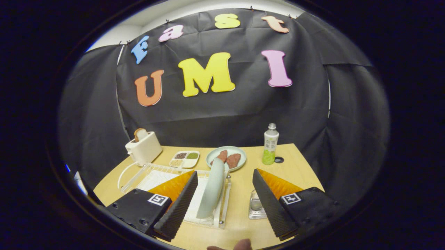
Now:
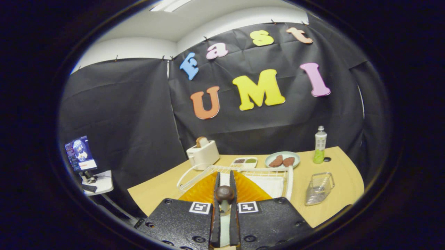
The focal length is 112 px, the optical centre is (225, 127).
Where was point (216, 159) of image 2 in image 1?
[157, 153]
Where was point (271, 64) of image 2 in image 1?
[227, 47]
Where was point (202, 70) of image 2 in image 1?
[150, 53]
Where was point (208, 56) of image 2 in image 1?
[160, 38]
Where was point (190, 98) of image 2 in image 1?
[134, 83]
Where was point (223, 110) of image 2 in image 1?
[165, 96]
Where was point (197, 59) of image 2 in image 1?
[149, 42]
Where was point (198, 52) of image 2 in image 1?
[153, 35]
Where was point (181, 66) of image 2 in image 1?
[132, 50]
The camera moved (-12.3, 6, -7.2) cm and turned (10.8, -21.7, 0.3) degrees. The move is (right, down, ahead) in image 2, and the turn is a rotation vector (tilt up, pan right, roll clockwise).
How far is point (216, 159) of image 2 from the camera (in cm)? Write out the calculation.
Match in image 1: (157, 153)
Lens distortion: too large to triangulate
Depth by eye ≈ 74.3 cm
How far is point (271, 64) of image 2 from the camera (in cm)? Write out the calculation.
Match in image 1: (227, 47)
Lens distortion: too large to triangulate
Depth by eye ≈ 66.5 cm
